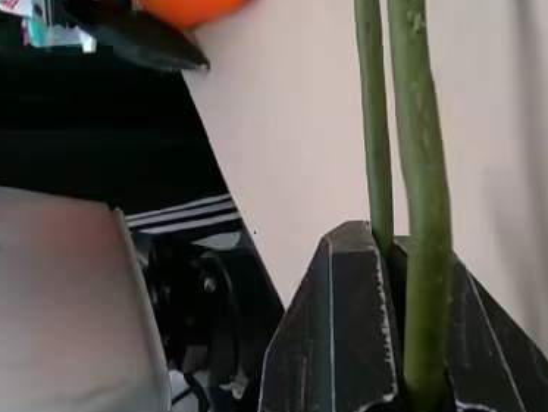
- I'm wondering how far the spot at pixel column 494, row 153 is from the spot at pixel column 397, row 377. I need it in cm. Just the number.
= 8.7
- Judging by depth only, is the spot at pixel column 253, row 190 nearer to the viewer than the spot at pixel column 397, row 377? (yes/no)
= No
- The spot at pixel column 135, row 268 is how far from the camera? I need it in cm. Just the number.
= 33.2
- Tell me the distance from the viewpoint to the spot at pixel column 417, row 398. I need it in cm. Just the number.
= 6.1
